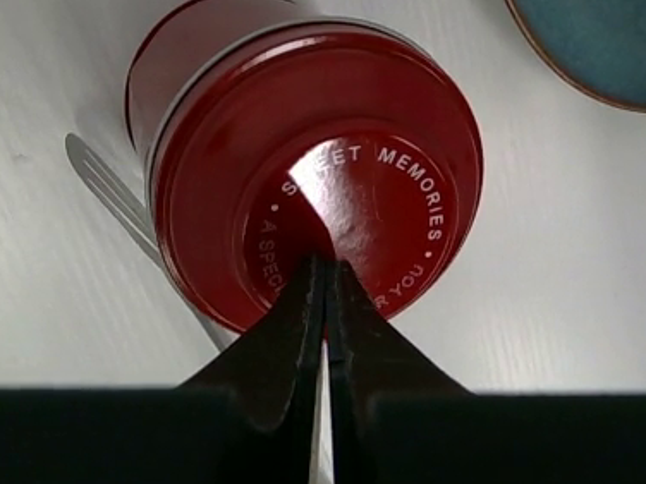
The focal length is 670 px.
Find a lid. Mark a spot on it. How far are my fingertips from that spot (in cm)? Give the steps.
Where the fingertips would meet: at (328, 271), depth ≈ 14.9 cm
Lid: at (329, 143), depth ≈ 14.0 cm
Ahead = object depth - fingertip depth = 14.0 - 14.9 = -0.9 cm
Right of the fingertips ≈ 0.0 cm
Down from the fingertips ≈ -2.8 cm
Distance = √(ahead² + right² + down²) = √((-0.9)² + 0.0² + (-2.8)²) = 2.9 cm
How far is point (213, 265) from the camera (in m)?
0.15
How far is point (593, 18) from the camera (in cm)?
27.7
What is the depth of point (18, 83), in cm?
22.7
